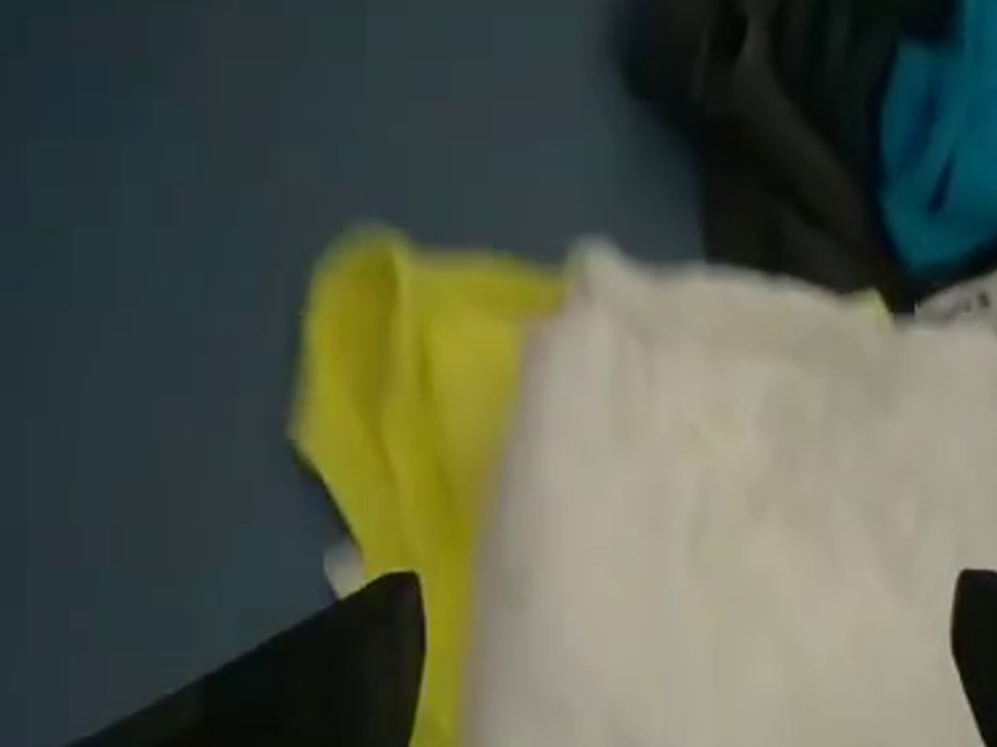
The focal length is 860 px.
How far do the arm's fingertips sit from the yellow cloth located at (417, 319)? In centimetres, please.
approx. 23.9 cm
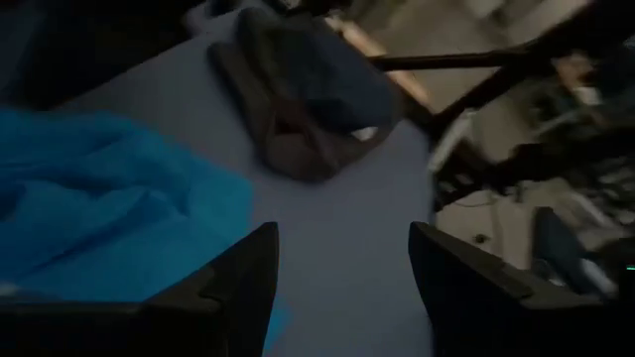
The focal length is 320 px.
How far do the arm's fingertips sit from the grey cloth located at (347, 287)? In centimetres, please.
approx. 30.7 cm
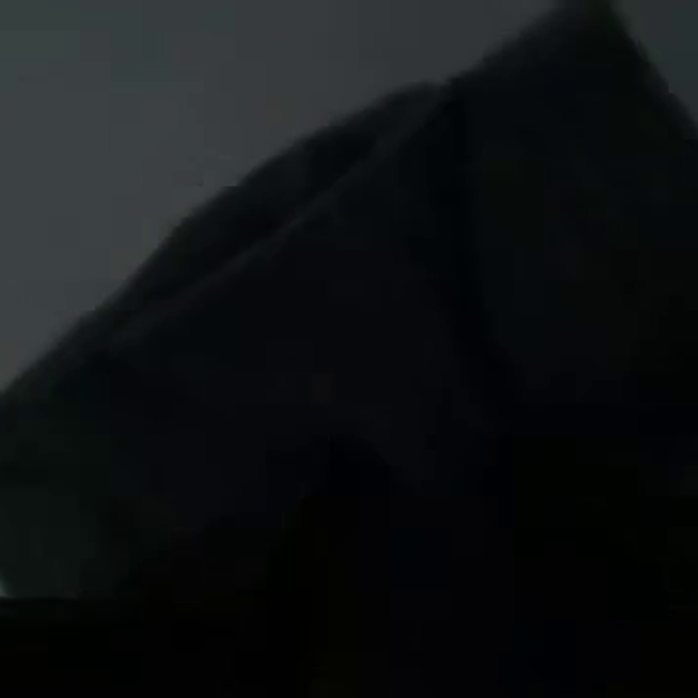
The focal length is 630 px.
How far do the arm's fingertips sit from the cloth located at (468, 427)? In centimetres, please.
approx. 2.1 cm
